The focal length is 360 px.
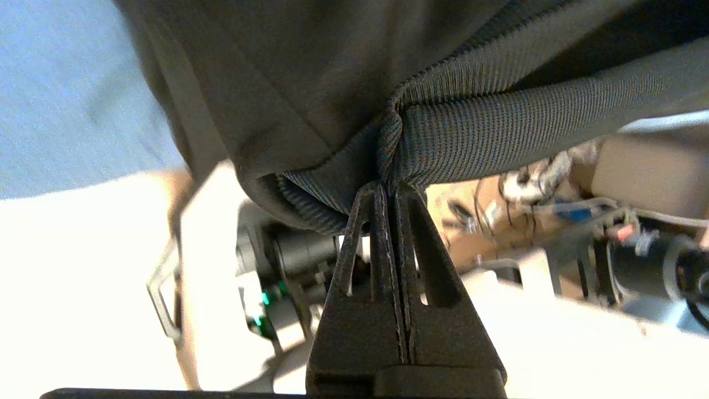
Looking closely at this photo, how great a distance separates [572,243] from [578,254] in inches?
0.80

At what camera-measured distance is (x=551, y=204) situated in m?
1.412

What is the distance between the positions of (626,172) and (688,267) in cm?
96.1

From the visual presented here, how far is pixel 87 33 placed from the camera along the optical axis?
0.592 ft

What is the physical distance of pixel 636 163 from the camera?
118.0 centimetres

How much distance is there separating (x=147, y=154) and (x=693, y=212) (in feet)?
4.511

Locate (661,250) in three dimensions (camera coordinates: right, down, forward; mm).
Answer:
(384, 59, 449)

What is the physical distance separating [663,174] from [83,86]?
142.8 centimetres

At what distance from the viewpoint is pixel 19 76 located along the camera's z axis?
0.179 m

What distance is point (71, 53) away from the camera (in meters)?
0.183

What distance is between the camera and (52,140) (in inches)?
8.36

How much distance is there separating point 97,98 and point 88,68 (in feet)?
0.062

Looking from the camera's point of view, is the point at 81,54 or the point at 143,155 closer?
the point at 81,54

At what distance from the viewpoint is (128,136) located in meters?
0.237

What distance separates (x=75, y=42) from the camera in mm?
180

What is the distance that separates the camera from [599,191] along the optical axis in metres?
1.305

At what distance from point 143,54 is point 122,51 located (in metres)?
0.011

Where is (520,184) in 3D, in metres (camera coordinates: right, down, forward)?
(0.606, -0.073, 1.323)

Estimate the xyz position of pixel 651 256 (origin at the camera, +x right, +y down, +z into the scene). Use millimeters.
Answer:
(374, 67, 451)
